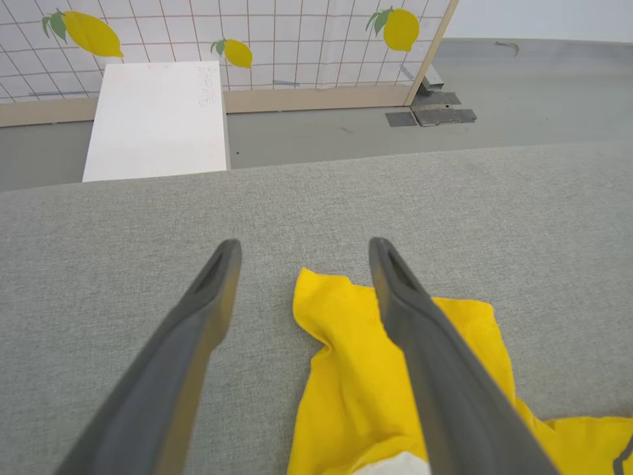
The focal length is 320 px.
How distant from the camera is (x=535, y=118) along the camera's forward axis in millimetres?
918

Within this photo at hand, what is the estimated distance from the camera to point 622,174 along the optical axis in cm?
30.6

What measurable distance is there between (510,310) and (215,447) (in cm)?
19.2

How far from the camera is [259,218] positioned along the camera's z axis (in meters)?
0.225

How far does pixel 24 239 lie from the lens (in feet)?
0.638

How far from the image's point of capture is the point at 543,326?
0.212 metres

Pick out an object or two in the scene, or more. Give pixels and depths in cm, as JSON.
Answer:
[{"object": "white box", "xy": [157, 119], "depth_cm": 53.4}, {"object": "short sleeve", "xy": [345, 369], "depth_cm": 17.5}]

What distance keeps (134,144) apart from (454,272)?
51.6 cm

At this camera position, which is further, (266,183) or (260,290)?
(266,183)

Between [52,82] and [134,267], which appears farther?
[52,82]

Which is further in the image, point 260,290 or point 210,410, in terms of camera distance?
point 260,290

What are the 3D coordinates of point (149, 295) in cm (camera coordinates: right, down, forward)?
(-10.0, 3.5, 18.6)

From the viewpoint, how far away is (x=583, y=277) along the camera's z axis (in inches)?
9.28

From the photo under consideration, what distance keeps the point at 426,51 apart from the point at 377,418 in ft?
2.551

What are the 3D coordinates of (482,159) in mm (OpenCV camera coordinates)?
(145, -69, 290)

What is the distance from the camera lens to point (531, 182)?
11.12 inches

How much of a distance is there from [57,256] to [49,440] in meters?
0.105

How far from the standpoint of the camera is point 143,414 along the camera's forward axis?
56mm
